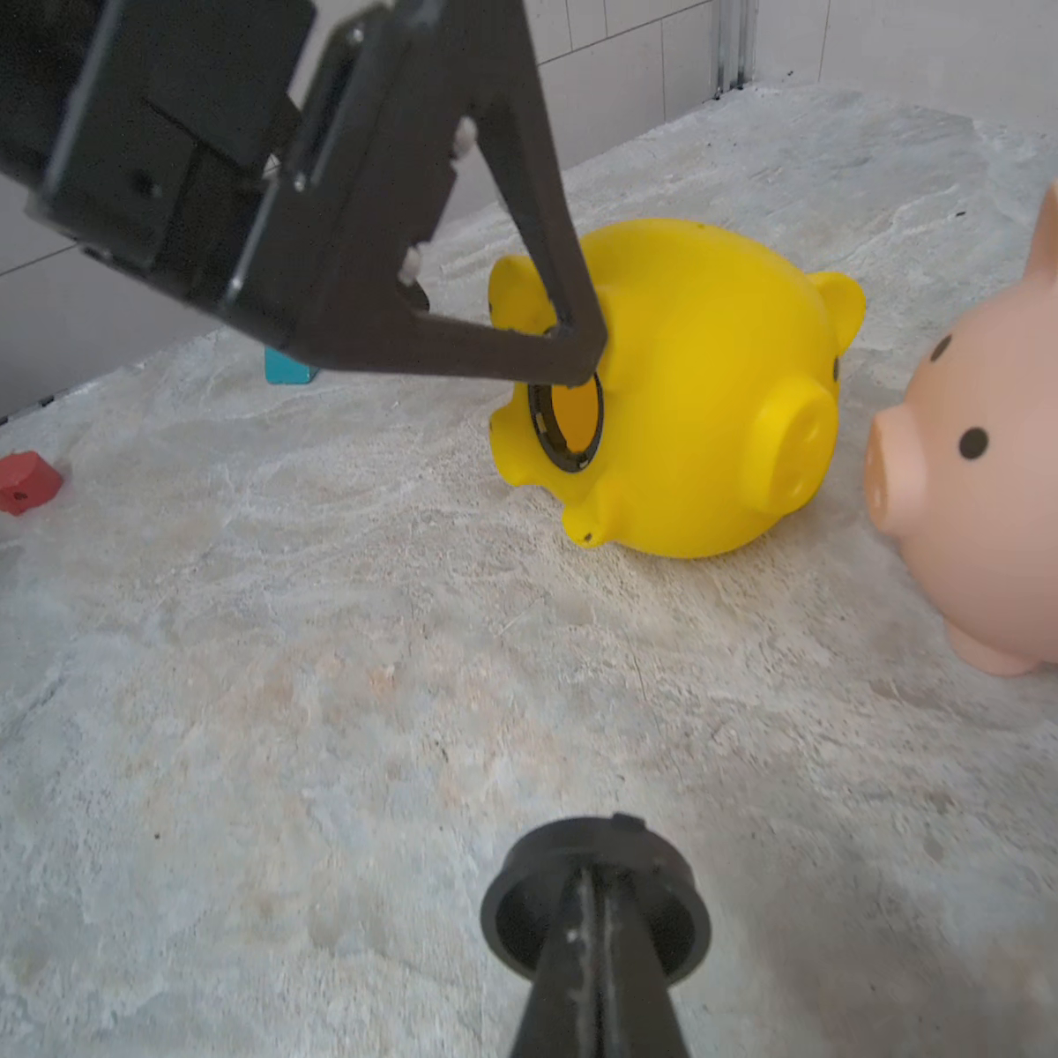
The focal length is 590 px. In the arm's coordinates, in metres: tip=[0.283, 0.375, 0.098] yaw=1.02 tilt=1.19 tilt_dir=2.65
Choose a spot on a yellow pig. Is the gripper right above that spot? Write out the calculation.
Yellow pig: at (701, 393)
Spot straight below the gripper: (639, 990)
Error right in the image ~ 0.029 m
Error up in the image ~ 0.120 m
Image right, in the arm's axes = (cos(yaw), sin(yaw)) = (cos(1.02), sin(1.02)) = (0.523, 0.852)
Image up, in the arm's axes = (-sin(yaw), cos(yaw)) = (-0.852, 0.523)
Move = error right * image right + error up * image up = 0.029 * (0.523, 0.852) + 0.120 * (-0.852, 0.523) = (-0.087, 0.087) m
Target = tip + move = (0.283, 0.375) + (-0.087, 0.087) = (0.196, 0.462) m
Length of the move = sqrt((-0.087)**2 + 0.087**2) = 0.123 m
Lined up (within 0.02 m)? 0.123 >= 0.02, so no
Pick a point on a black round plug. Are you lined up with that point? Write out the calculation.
Black round plug: at (517, 901)
Spot straight below the gripper: (639, 990)
Error right in the image ~ -0.013 m
Error up in the image ~ -0.001 m
Image right, in the arm's axes = (cos(yaw), sin(yaw)) = (cos(1.02), sin(1.02)) = (0.523, 0.852)
Image up, in the arm's axes = (-sin(yaw), cos(yaw)) = (-0.852, 0.523)
Move = error right * image right + error up * image up = -0.013 * (0.523, 0.852) + (-0.001) * (-0.852, 0.523) = (-0.006, -0.012) m
Target = tip + move = (0.283, 0.375) + (-0.006, -0.012) = (0.277, 0.363) m
Length of the move = sqrt((-0.006)**2 + (-0.012)**2) = 0.013 m
Lined up (within 0.02 m)? 0.013 < 0.02, so yes
